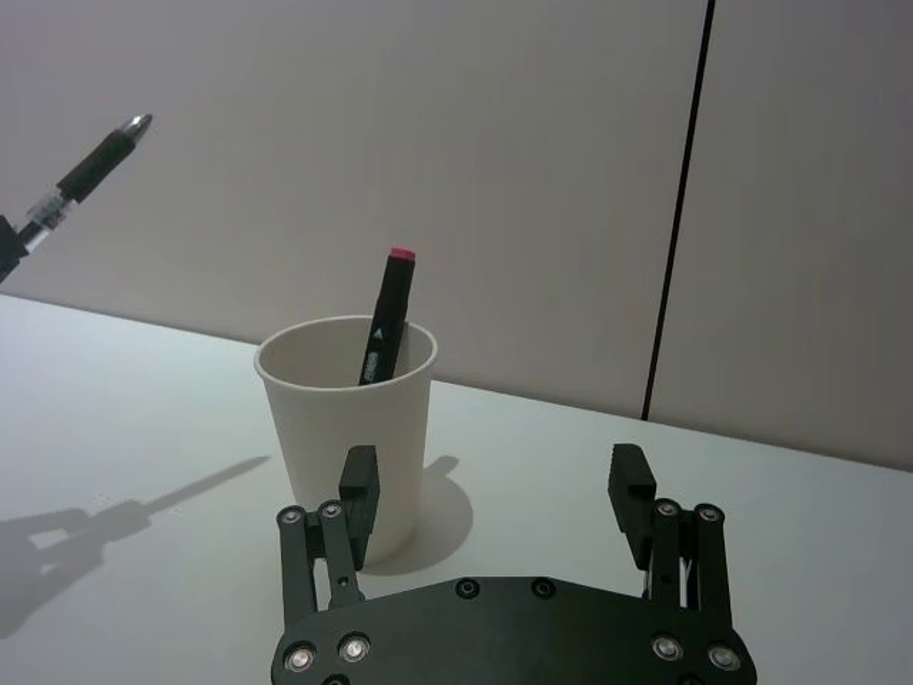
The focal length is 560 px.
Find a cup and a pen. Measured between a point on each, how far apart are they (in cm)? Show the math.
Cup: at (308, 364), depth ≈ 30.5 cm
Pen: at (388, 321), depth ≈ 29.4 cm
Gap in the image plane ≈ 5.0 cm
Depth gap = 30.5 - 29.4 = 1.1 cm
Straight-line distance = √(gap in the image plane² + depth gap²) = √(5.0² + 1.1²) = 5.1 cm
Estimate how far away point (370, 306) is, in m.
0.492
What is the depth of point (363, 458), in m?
0.159
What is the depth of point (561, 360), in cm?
44.7
